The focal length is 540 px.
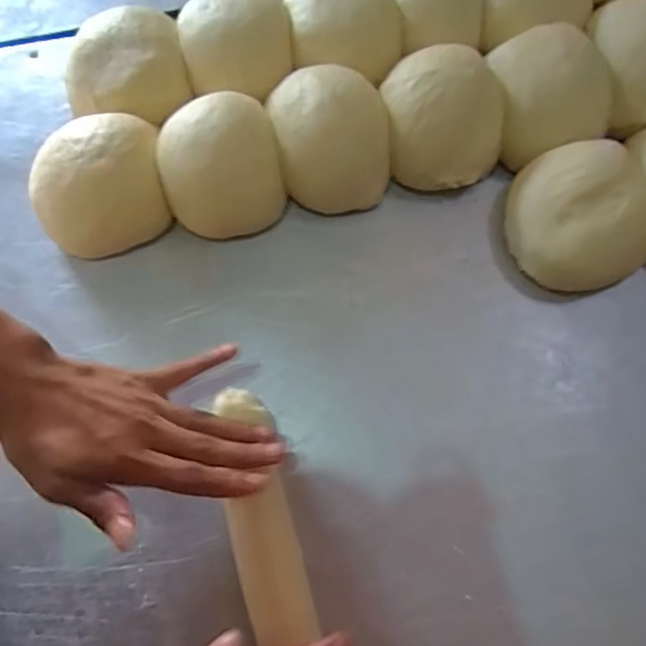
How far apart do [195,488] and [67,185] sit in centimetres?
24.6

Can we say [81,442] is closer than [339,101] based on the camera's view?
Yes

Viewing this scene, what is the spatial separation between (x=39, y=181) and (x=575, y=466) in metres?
0.445

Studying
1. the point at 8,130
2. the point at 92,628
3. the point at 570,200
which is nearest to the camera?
the point at 92,628

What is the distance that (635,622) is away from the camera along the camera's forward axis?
13.35 inches

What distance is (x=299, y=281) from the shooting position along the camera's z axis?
43.0 centimetres

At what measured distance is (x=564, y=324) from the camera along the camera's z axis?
1.351 feet

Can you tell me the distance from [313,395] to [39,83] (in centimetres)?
39.5

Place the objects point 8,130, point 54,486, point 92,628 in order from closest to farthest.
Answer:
point 54,486 → point 92,628 → point 8,130

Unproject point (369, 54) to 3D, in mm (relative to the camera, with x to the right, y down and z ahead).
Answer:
(41, -238, 474)

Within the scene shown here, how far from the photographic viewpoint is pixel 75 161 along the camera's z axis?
395 mm

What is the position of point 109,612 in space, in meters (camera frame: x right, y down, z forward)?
(-0.141, 0.191, 0.353)

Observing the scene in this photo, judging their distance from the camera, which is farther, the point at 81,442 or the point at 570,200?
the point at 570,200

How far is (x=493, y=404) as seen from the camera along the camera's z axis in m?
0.392

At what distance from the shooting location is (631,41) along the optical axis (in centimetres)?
43.5

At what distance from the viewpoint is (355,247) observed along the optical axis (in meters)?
0.436

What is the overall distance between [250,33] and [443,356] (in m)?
0.311

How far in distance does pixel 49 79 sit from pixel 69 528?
1.303ft

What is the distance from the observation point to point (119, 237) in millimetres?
428

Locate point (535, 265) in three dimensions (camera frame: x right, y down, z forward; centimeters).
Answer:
(16.2, -4.4, 40.8)

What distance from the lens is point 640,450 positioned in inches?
15.03

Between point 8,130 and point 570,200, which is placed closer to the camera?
point 570,200

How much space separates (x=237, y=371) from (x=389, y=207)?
182 millimetres
